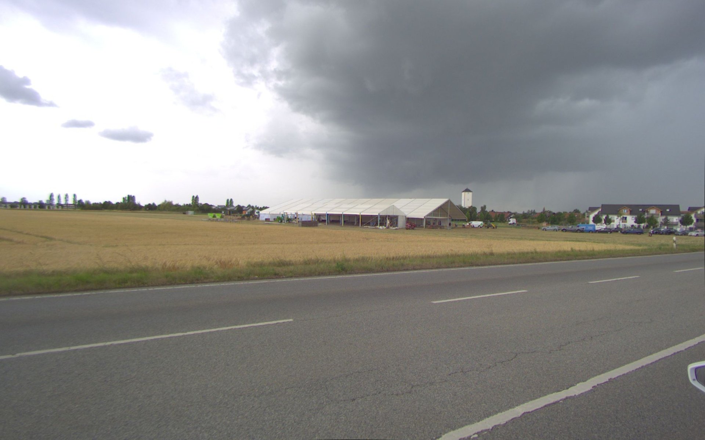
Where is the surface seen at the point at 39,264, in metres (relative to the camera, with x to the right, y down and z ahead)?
(-9.39, 1.20, 10.76)

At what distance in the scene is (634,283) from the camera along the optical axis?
9.47 metres

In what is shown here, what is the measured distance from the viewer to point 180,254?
1391cm

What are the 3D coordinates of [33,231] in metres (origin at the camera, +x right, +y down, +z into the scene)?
(-25.01, 0.64, 28.15)

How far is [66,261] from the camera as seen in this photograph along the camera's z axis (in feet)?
37.4

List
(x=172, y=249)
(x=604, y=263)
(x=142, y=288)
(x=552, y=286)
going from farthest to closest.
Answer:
(x=172, y=249) > (x=604, y=263) > (x=552, y=286) > (x=142, y=288)

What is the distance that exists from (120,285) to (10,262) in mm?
5925

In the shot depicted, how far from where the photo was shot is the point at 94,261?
11.7 metres

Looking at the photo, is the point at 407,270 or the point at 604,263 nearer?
the point at 407,270

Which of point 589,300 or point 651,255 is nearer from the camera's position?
point 589,300

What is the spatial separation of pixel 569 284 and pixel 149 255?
13836 millimetres

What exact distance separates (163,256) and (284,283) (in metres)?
6.74

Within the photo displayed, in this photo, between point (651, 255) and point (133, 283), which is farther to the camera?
point (651, 255)

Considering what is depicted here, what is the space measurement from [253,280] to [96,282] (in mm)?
3326

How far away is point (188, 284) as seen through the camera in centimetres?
827

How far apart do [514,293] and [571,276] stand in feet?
12.9

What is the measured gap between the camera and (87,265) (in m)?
11.0

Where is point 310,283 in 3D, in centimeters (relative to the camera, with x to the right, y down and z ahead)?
(-108, 141, 870)

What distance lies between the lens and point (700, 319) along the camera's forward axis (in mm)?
5986

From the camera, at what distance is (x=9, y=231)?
28.0 meters

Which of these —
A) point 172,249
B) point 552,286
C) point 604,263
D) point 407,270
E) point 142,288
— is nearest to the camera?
point 142,288

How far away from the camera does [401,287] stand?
27.7 ft

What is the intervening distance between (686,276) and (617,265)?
2.96m
